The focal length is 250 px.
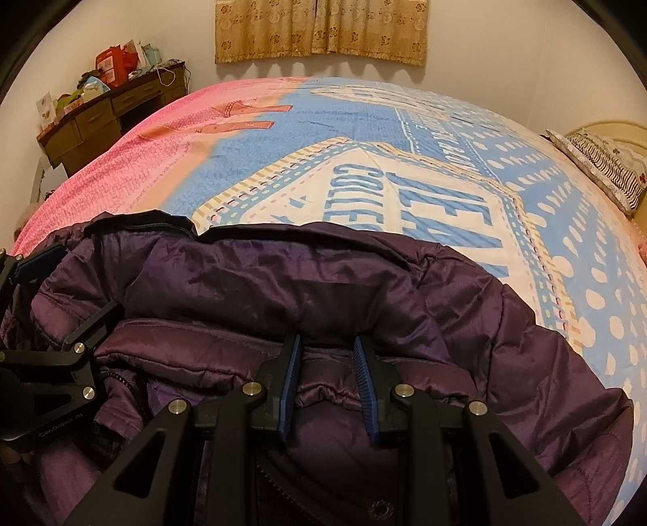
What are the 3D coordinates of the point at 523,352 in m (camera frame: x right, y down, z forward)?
(0.106, 0.039, 0.097)

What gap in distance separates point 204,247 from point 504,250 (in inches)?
8.89

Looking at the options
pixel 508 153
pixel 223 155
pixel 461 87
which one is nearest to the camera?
pixel 223 155

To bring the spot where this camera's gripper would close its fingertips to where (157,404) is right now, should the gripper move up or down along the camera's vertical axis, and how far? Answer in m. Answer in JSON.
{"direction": "down", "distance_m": 0.025}

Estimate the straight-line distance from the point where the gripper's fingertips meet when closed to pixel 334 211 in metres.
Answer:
0.107

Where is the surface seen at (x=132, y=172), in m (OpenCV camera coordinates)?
(-0.261, -0.144, 0.240)

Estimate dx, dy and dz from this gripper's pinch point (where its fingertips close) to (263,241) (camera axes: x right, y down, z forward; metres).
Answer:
(-0.034, -0.057, 0.002)

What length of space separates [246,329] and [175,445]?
0.069 meters

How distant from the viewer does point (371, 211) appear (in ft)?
0.622

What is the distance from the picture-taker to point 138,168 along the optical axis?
245mm

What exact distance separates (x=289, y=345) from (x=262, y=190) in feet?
0.510

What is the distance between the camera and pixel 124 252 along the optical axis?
123 mm

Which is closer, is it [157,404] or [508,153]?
[157,404]

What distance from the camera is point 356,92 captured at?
51.5 cm

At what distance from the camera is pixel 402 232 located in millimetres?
177

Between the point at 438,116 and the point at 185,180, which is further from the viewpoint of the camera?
the point at 438,116

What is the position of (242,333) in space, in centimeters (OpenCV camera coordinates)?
(-4.0, 2.6, 11.3)

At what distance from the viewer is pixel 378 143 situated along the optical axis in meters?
0.277

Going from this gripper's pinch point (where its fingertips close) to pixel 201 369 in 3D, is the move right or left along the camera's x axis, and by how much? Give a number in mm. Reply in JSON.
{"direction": "left", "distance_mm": 53}

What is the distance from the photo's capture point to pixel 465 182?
235 millimetres

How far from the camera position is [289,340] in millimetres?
103

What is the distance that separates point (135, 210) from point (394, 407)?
0.270 metres

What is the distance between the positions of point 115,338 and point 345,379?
122mm

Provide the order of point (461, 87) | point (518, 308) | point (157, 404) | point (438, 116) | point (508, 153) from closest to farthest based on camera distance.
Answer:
point (157, 404) → point (518, 308) → point (508, 153) → point (438, 116) → point (461, 87)

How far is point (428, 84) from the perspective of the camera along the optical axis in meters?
1.181

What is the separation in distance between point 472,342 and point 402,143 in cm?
28.5
